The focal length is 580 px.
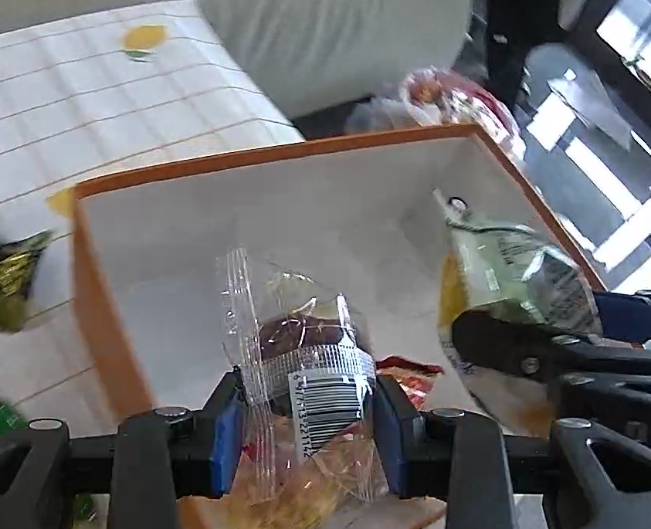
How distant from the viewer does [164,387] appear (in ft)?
1.102

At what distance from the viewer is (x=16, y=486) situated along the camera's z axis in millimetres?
72

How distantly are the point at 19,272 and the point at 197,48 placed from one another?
1.062ft

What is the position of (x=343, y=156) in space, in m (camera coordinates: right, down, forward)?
(0.011, -0.068, 0.358)

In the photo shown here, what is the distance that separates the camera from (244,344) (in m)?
0.140

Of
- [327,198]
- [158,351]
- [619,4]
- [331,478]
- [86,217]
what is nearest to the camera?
[331,478]

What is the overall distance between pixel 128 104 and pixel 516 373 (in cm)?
41.9

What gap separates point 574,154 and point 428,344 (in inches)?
67.44

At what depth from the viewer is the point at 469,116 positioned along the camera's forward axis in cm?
92.9

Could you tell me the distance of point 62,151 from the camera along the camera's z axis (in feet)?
1.353

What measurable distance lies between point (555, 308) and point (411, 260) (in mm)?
303

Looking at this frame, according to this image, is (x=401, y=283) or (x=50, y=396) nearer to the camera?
(x=50, y=396)

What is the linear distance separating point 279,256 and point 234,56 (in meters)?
0.428

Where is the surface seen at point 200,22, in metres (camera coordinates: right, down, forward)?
(-0.136, -0.264, 0.581)

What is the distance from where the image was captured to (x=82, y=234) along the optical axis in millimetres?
253

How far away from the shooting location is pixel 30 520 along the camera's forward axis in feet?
0.209

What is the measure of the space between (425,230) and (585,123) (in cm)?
152.0

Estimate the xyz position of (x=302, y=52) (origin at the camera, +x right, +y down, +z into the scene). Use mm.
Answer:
(-34, -311, 811)

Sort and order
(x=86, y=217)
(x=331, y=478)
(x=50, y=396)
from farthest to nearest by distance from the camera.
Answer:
1. (x=50, y=396)
2. (x=86, y=217)
3. (x=331, y=478)

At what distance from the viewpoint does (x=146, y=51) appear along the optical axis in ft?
1.689

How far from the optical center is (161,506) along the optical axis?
0.072 meters

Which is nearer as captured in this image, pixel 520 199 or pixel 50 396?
pixel 50 396

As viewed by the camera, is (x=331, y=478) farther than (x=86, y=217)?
No
